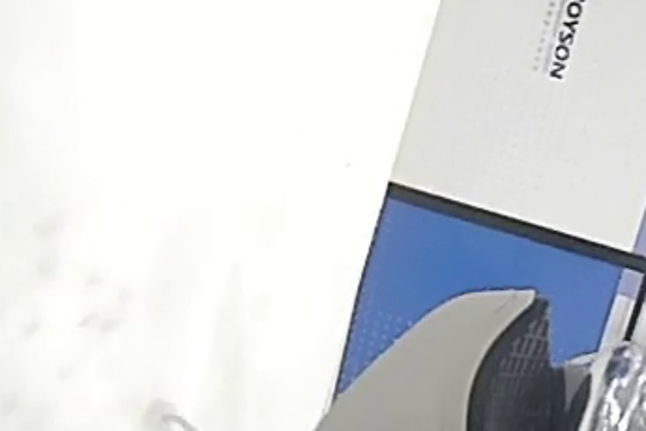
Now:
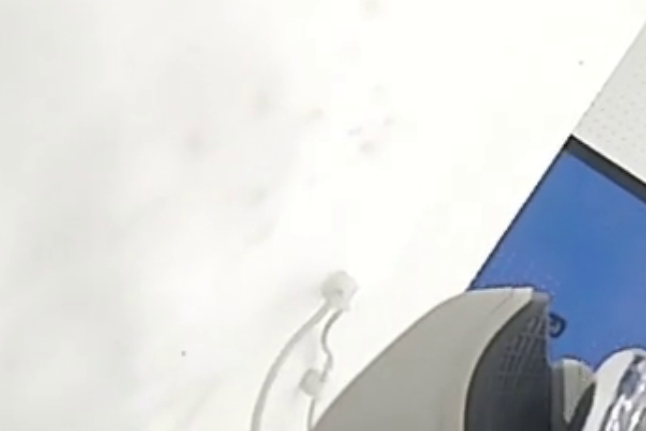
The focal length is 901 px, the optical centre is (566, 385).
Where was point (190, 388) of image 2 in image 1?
out of view
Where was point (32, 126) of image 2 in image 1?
out of view
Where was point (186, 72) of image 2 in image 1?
out of view
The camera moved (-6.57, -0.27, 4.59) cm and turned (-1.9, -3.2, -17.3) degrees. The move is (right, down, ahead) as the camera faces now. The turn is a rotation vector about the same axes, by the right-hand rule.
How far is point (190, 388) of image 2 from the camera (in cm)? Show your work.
Match in image 1: out of view, so can't triangulate
Depth by eye ≈ 28.0 cm
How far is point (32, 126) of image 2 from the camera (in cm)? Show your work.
Match in image 1: out of view, so can't triangulate
Depth by eye ≈ 13.5 cm
